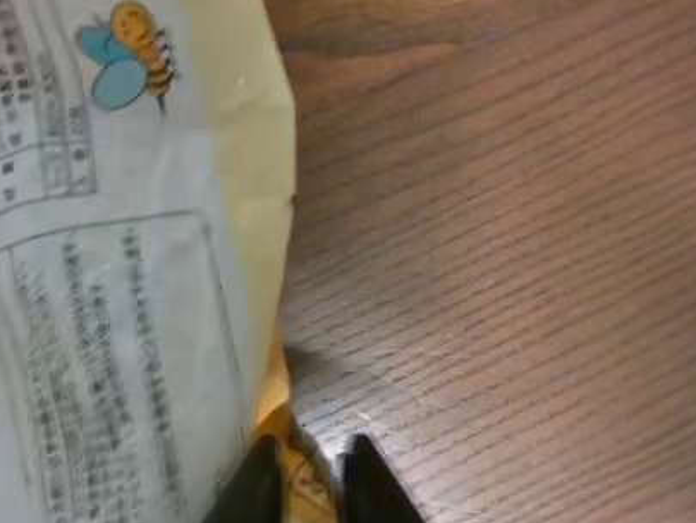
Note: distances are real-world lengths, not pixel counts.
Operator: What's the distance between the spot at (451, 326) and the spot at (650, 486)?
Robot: About 81 mm
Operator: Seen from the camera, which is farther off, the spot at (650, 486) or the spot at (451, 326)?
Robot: The spot at (650, 486)
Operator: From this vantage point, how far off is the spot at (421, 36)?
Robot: About 129 mm
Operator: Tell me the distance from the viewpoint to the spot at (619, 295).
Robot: About 152 mm
